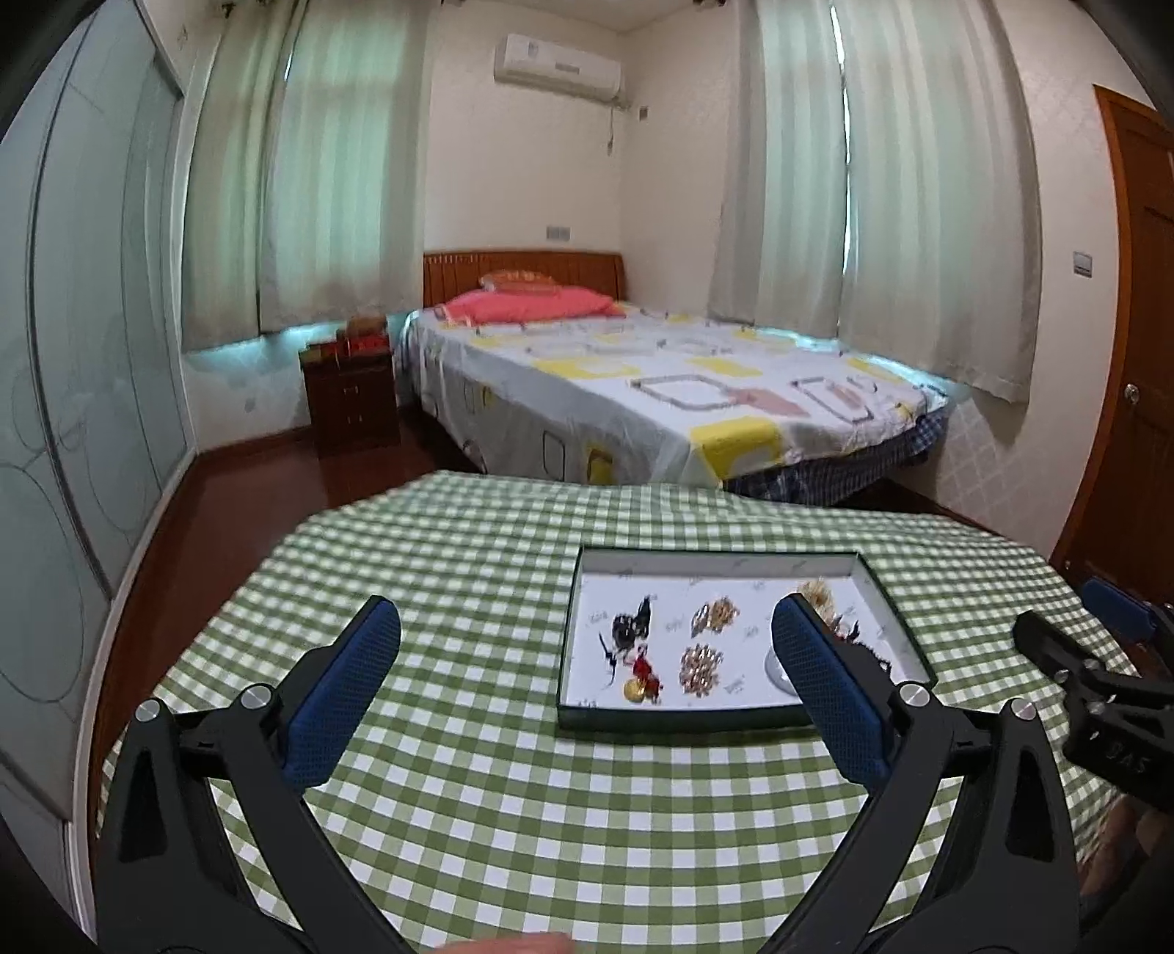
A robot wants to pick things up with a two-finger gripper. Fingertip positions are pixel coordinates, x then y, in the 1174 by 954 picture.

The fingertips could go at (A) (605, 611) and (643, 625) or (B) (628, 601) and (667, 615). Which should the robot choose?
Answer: B

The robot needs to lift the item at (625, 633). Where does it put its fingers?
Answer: [[590, 644], [660, 633]]

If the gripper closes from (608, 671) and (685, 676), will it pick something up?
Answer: No

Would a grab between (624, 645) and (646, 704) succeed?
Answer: No

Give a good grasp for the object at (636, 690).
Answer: [[606, 685], [662, 670]]

